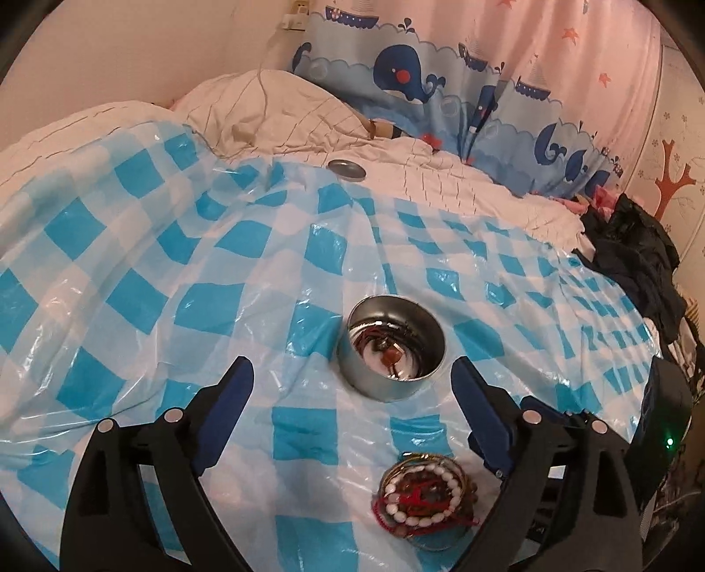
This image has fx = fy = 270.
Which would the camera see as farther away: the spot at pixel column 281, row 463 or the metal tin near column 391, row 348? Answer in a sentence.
That would be the metal tin near column 391, row 348.
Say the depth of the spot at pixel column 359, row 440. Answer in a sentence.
The spot at pixel column 359, row 440 sits about 20.4 centimetres away.
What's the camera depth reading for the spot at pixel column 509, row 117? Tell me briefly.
Maybe 77.3 centimetres.
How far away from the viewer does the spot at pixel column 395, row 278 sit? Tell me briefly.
35.9 centimetres from the camera.
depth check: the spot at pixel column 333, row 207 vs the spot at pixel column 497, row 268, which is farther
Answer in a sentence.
The spot at pixel column 497, row 268 is deeper.
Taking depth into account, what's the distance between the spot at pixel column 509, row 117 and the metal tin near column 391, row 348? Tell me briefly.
Roughly 105.3 centimetres in a straight line.
